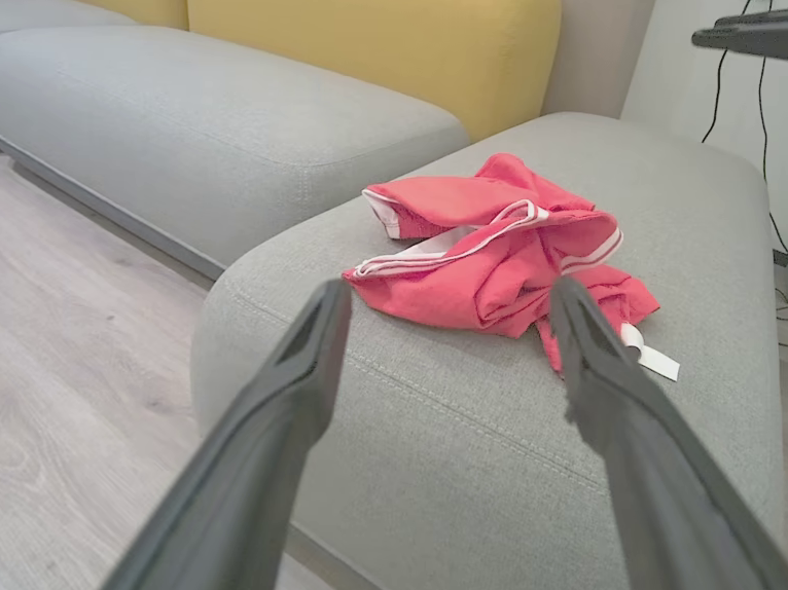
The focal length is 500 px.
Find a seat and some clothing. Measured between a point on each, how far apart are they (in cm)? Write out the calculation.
Seat: pixel (445, 423), depth: about 38.7 cm
Clothing: pixel (476, 258), depth: about 41.0 cm
Difference in the image plane: about 12.9 cm
Depth difference = 41.0 - 38.7 = 2.3 cm
Distance = sqrt(difference in the image plane^2 + depth difference^2) = sqrt(12.9^2 + 2.3^2) = 13.1 cm
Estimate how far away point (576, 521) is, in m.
0.353
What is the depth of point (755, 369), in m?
0.467
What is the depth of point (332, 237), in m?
0.543
